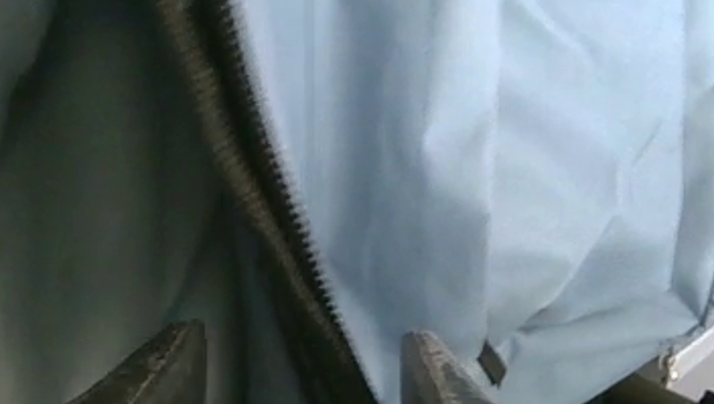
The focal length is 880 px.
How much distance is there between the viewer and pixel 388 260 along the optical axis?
0.30 meters

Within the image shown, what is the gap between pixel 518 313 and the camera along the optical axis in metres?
0.34

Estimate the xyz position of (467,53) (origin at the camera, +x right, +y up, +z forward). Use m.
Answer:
(0.033, 0.045, 0.268)

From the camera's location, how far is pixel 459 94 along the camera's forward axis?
0.27 metres

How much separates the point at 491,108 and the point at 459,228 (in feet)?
0.13

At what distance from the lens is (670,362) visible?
0.63 m

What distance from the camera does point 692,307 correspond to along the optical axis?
1.453 ft

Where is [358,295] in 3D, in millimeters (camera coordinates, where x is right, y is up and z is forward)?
(0, -33, 314)

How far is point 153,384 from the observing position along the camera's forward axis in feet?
0.36

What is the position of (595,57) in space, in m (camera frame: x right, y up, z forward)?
(0.093, 0.057, 0.345)

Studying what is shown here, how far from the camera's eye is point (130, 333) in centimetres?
25.1

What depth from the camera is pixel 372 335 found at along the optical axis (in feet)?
1.06

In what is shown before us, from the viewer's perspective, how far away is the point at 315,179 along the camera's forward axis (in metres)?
0.29
